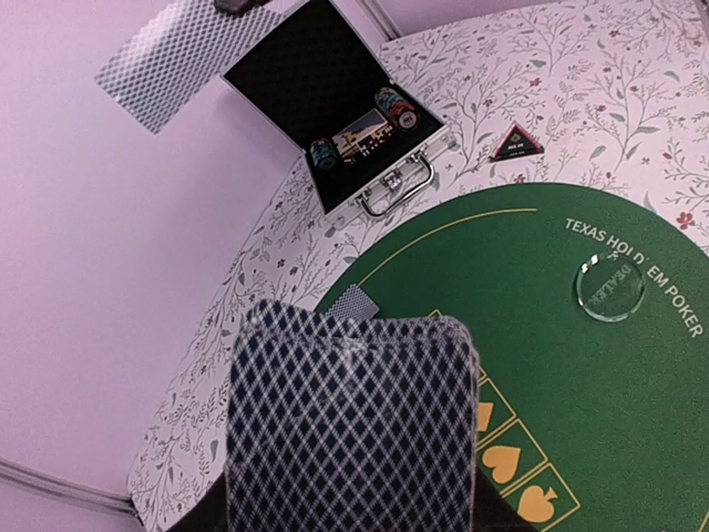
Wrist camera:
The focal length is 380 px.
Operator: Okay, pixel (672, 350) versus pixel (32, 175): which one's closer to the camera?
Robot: Pixel (672, 350).
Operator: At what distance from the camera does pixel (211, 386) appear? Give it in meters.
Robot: 0.520m.
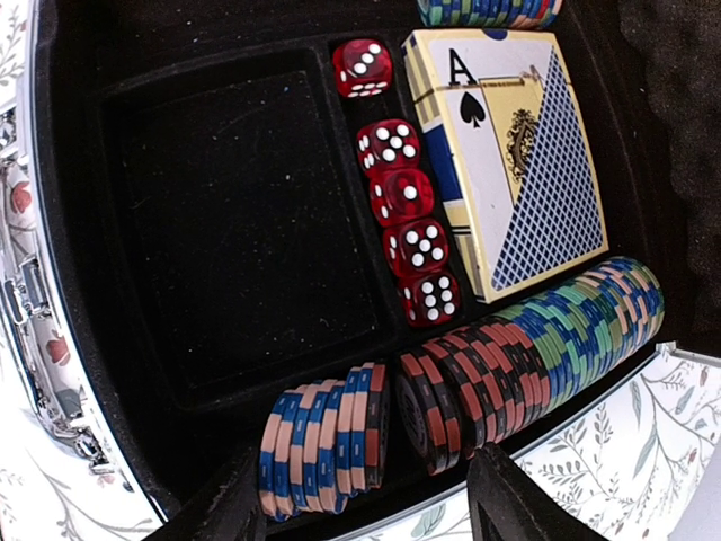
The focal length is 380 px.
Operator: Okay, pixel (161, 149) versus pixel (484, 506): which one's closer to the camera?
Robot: Pixel (484, 506).
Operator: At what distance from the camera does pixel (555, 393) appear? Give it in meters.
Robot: 0.103m.
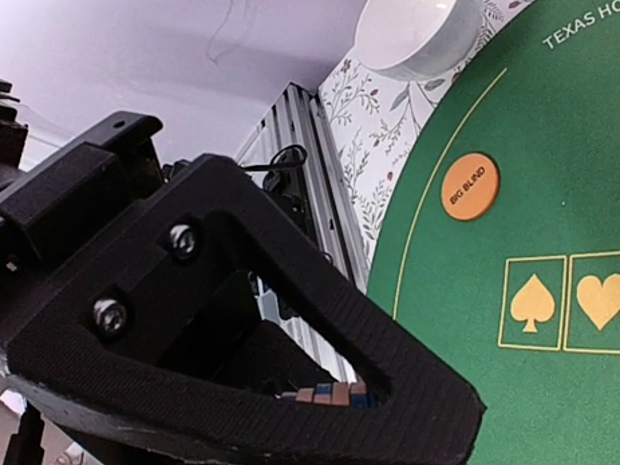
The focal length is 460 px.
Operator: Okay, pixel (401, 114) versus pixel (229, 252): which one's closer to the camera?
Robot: Pixel (229, 252).
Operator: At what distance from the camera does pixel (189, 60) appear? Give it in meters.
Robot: 0.559m.
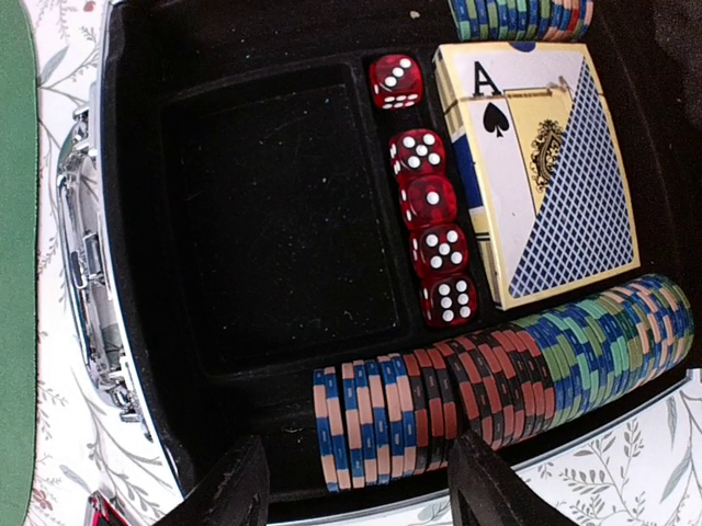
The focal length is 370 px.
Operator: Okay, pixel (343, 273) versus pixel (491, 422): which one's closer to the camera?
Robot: Pixel (491, 422).
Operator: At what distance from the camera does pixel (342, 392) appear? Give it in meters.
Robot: 0.099m.
